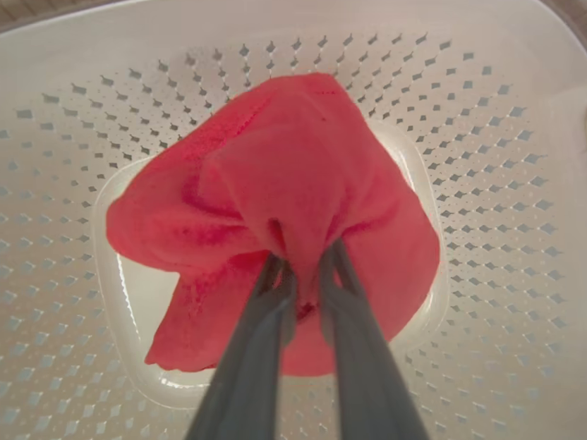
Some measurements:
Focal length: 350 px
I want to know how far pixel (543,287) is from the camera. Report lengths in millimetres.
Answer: 201
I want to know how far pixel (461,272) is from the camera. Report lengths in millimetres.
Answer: 262
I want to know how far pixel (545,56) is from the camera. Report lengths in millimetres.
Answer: 159
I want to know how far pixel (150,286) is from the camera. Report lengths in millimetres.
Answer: 235
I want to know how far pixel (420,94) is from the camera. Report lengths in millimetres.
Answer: 213
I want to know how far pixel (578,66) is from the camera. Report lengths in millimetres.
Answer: 151
